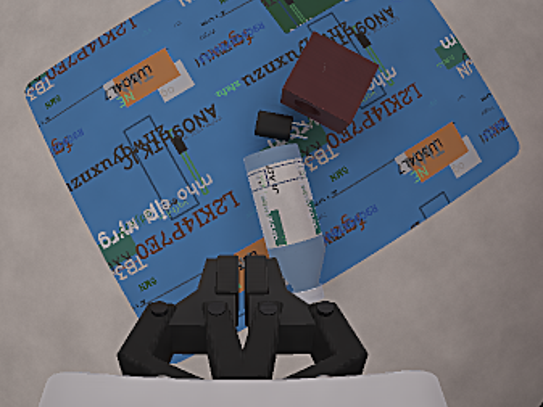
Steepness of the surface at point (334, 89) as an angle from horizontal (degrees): 0
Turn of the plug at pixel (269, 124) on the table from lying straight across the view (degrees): 11
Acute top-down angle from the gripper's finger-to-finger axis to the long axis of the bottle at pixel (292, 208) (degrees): 75
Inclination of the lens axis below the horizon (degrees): 88
